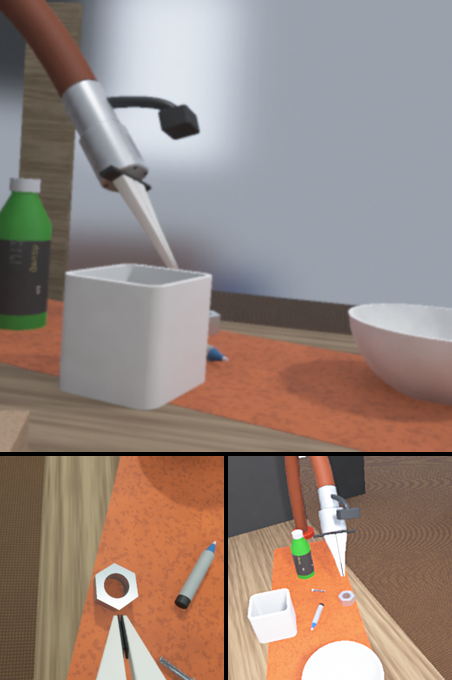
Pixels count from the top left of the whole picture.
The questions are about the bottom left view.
How far away does the nut at column 121, row 577 sit from the point where this was shot, in centimeters?
Answer:
21.6cm.
Tell me how far into the scene the bolt at column 174, row 669 sits, measured from the camera. (in centimeters)
Answer:
20.5cm.
Estimate how far the nut at column 121, row 577 lies from the bolt at column 174, row 669 in the physical scene. (in centimeters)
Answer:
9.7cm.
How much distance separates the camera from the marker at column 195, row 577, in centimeters?
Answer:
23.3cm.
Range to the surface at column 82, row 551, in centimeters?
Answer:
23.1cm.
Assess if the surface at column 211, row 498 is at a larger distance from the camera than the surface at column 202, row 603. Write 1 for yes and 0 for no.
Answer:
1
Measure the straight-line distance from the surface at column 202, row 603 to the marker at column 195, row 577. (in centimeters)
Answer:
3.0cm.
How far is it from the surface at column 107, row 505 over to the surface at column 66, row 521, in centimeters?
Answer:
5.2cm.
